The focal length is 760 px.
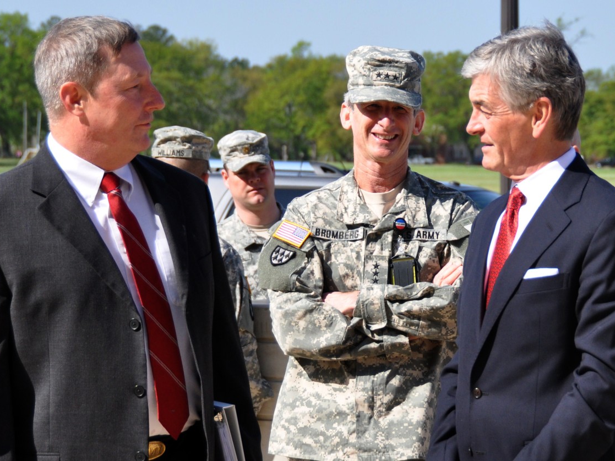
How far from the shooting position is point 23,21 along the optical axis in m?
74.9

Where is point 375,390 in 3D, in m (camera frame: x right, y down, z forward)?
(0.27, 0.63, 2.98)

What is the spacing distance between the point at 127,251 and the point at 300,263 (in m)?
1.04

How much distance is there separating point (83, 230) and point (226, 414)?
0.70 m

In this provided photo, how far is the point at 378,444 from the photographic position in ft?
9.65

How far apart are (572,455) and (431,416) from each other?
108cm

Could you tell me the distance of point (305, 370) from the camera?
10.2ft

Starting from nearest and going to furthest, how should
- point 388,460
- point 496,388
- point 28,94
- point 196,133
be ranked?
point 496,388
point 388,460
point 196,133
point 28,94

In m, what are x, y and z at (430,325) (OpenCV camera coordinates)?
(0.47, 0.37, 2.91)

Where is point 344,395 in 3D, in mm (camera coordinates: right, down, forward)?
(147, 658, 3014)

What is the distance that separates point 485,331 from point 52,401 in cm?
121

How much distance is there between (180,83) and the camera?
79.2 m

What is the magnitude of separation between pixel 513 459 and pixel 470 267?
1.96 feet

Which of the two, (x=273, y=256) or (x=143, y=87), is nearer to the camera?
(x=143, y=87)

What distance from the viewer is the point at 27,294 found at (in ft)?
6.65

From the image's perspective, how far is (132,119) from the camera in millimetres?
2278

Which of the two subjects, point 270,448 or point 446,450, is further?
point 270,448

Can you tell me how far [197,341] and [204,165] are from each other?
10.4 feet

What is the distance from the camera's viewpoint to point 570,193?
2121 mm

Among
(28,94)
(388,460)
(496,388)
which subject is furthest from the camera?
(28,94)

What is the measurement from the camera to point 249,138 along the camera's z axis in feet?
17.0

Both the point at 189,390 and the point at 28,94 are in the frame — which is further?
the point at 28,94

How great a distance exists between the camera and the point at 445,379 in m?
2.42
